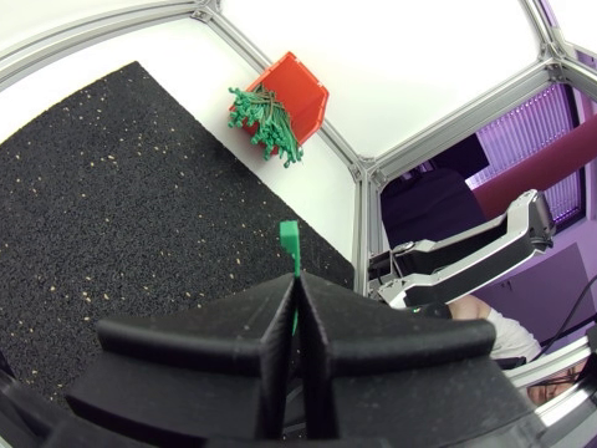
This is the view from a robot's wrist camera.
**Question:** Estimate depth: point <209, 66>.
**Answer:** 52.1 centimetres

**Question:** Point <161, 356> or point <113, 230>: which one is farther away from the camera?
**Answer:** point <113, 230>

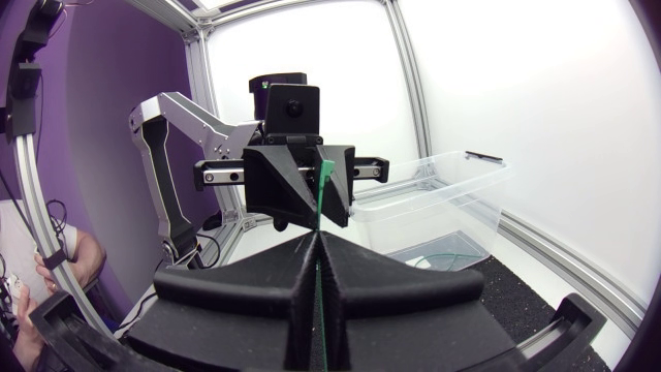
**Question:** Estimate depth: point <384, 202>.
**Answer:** 78.5 centimetres

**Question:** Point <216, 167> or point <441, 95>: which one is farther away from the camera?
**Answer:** point <441, 95>

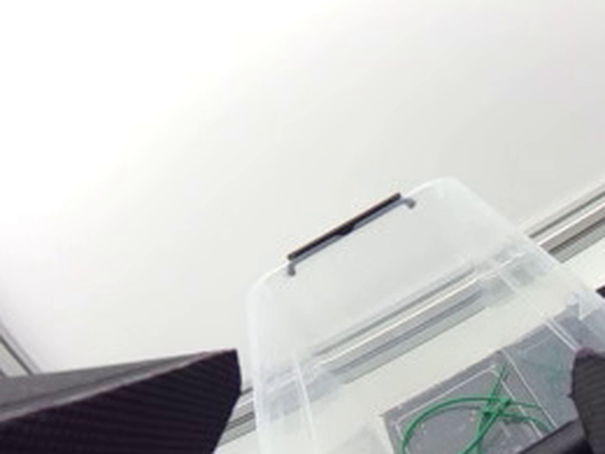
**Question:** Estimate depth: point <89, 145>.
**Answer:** 49.5 centimetres

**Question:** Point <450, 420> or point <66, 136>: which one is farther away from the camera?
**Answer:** point <66, 136>

